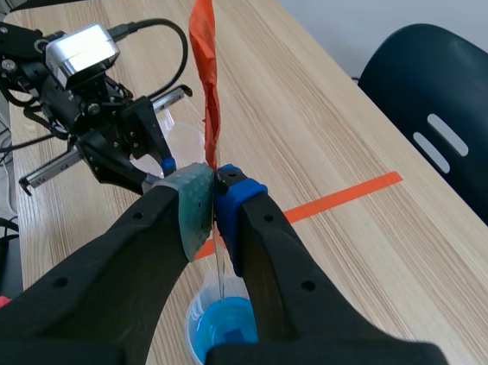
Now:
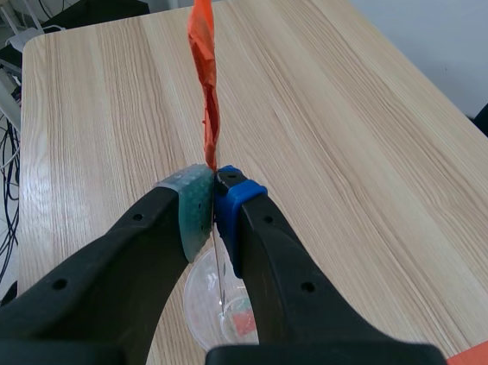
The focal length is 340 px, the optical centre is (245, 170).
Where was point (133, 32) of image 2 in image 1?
[95, 11]
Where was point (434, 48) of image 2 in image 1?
[341, 30]
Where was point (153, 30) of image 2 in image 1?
[112, 11]
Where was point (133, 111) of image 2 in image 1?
hidden
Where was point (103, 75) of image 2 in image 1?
hidden
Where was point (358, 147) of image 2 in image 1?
[263, 88]
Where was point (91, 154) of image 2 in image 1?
hidden
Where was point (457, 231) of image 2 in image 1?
[324, 137]
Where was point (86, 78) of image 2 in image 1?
hidden
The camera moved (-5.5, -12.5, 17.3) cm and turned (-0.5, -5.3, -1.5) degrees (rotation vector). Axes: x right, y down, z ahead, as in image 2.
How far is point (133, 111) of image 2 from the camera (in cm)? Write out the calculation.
Same point in image 1: hidden, so can't triangulate
Estimated depth ~ 48.5 cm
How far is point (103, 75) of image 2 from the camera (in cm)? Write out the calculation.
Same point in image 1: hidden, so can't triangulate
Estimated depth ~ 52.9 cm
